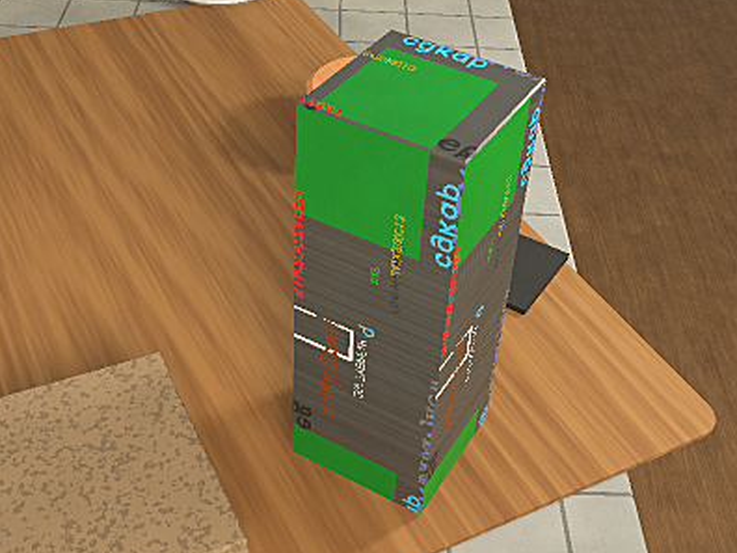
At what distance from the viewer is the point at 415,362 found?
399 mm

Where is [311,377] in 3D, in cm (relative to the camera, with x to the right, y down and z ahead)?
(-2.3, 4.1, 43.7)

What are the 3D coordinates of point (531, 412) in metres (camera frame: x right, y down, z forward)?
(0.077, 0.064, 0.500)

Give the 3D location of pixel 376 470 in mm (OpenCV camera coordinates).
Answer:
(4, 82, 450)

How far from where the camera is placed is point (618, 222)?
6.880 ft

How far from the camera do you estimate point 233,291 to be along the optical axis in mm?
555

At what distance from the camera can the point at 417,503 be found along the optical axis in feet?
1.469

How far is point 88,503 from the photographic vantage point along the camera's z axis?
1.335 feet

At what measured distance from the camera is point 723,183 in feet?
7.292

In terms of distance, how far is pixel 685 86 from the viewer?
8.314ft

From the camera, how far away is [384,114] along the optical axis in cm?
35.4

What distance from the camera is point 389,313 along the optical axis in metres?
0.392
